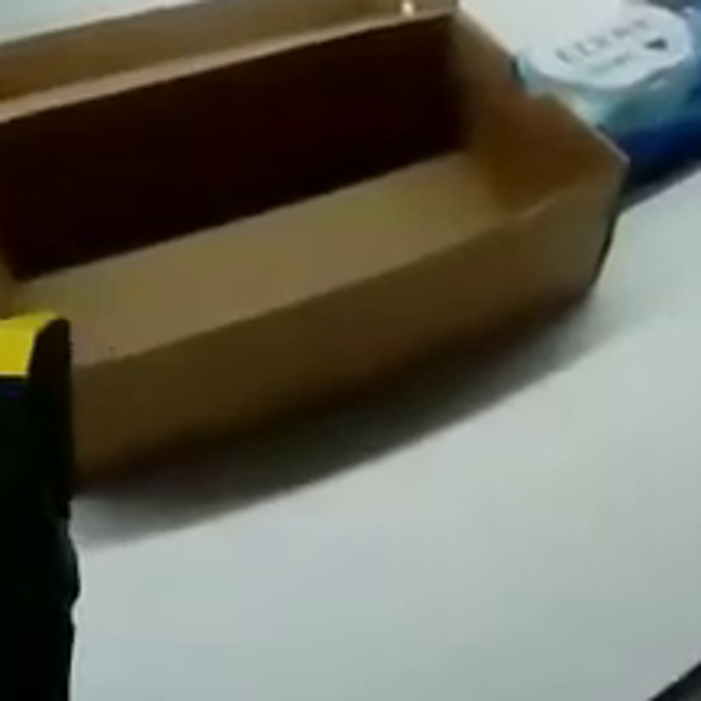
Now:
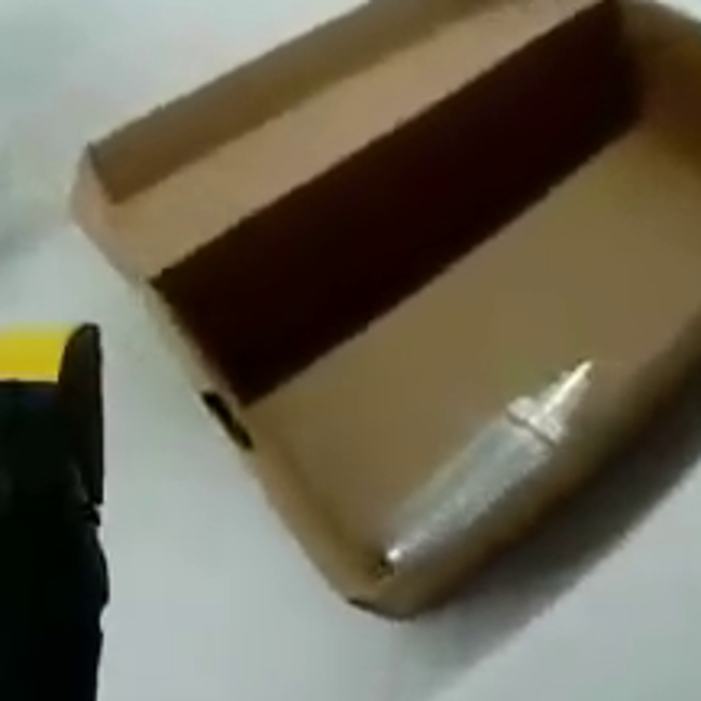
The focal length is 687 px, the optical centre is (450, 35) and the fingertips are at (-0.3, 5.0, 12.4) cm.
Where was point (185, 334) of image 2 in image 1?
out of view
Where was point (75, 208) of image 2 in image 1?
out of view
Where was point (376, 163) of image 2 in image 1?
[177, 100]
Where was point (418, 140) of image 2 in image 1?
[217, 93]
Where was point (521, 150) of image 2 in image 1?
[324, 135]
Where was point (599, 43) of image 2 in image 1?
[425, 60]
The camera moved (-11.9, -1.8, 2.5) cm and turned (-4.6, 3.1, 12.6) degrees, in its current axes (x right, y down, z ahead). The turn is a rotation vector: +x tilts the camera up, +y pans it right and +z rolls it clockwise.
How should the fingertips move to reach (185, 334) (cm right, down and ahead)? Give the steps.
In image 1: out of view, so can't triangulate
Depth by eye: about 23.7 cm
Right of the camera: about -10.4 cm
Down from the camera: about 11.7 cm
From the fingertips = (right, down, depth) - fingertips = (-10.4, 11.7, 23.7) - (-0.3, 5.0, 12.4) = (-10.1, 6.7, 11.3) cm
Would the fingertips close on that exact spot? no
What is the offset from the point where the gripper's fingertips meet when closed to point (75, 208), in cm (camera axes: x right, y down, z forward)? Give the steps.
In image 1: out of view, so can't triangulate
Depth by eye: about 24.6 cm
Right of the camera: about -15.4 cm
Down from the camera: about 7.1 cm
From the fingertips = (right, down, depth) - fingertips = (-15.4, 7.1, 24.6) - (-0.3, 5.0, 12.4) = (-15.1, 2.1, 12.2) cm
Would the fingertips close on that exact spot? no
